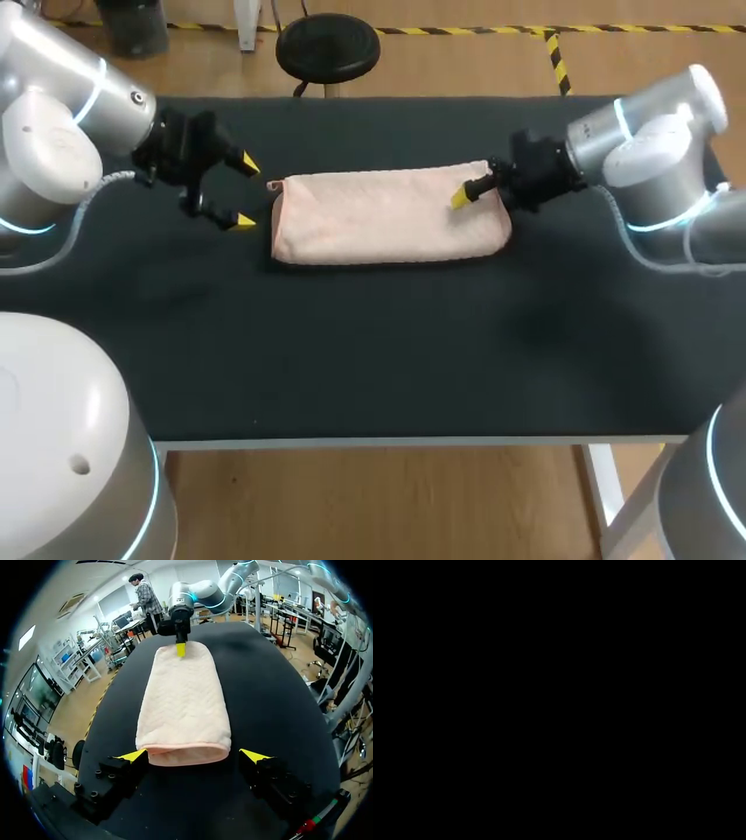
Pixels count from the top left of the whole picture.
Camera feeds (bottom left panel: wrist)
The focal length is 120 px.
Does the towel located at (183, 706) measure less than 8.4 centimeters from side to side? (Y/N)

N

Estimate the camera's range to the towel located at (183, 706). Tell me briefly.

Somewhere near 22.9 centimeters.

